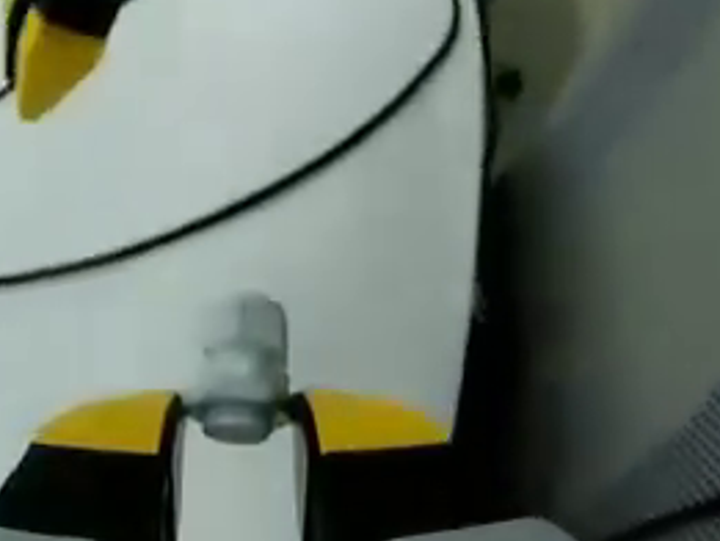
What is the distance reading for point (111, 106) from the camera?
1.212 feet

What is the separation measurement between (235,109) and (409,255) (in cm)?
15.5

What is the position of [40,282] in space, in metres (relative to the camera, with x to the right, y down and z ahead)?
(-0.180, 0.014, 0.299)

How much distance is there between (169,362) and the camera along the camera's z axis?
10.74 inches

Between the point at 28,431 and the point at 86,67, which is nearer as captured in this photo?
the point at 86,67

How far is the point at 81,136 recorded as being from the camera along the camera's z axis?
35.7cm

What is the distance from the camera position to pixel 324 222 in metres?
0.309

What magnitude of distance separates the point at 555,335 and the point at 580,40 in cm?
140.8

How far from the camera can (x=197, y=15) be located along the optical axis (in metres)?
0.417

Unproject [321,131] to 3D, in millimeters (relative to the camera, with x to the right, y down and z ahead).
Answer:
(-23, -83, 341)

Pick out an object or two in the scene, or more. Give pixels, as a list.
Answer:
- grey cable gland (241, 362)

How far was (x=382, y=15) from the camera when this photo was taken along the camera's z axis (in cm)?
39.2

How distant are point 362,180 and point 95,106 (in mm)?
206

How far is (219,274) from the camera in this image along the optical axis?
0.296m

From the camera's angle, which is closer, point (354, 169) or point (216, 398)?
point (216, 398)

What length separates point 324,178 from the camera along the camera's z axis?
0.323 meters

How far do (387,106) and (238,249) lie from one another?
12.5 centimetres

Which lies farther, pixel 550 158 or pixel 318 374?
pixel 550 158
